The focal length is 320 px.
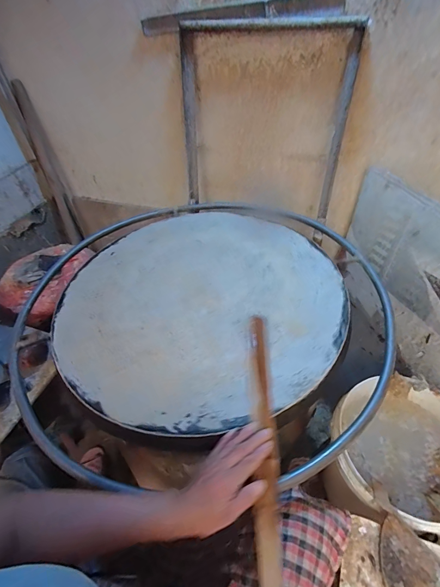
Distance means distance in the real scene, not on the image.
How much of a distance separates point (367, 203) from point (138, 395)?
823 mm

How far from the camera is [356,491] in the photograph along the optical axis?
0.607 metres

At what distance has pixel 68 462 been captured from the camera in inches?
20.13

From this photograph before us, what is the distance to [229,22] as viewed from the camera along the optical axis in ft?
2.609

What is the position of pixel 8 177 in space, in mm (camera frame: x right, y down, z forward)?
(-808, -442, 1222)

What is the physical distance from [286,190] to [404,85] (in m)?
0.390

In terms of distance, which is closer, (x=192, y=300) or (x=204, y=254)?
(x=192, y=300)

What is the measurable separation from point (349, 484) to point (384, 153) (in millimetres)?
827

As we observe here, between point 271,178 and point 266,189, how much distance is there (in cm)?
3.7

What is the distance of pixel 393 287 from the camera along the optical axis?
910mm

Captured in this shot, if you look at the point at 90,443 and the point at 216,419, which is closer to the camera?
the point at 216,419

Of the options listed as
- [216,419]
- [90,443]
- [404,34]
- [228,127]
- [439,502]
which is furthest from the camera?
[90,443]

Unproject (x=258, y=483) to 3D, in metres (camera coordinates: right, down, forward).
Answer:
(0.053, 0.257, 0.433)

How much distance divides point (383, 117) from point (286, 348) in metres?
0.675

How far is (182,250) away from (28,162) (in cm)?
92.6

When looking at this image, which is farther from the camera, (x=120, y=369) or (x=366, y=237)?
(x=366, y=237)

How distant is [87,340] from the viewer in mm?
646

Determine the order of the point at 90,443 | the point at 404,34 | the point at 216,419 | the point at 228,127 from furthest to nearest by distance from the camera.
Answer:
the point at 90,443
the point at 228,127
the point at 404,34
the point at 216,419

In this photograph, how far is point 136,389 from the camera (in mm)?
568

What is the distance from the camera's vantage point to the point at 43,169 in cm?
132.8

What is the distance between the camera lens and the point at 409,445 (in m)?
0.701

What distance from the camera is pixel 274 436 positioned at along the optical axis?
482 millimetres

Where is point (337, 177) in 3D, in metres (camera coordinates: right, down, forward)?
(0.354, -0.349, 0.962)
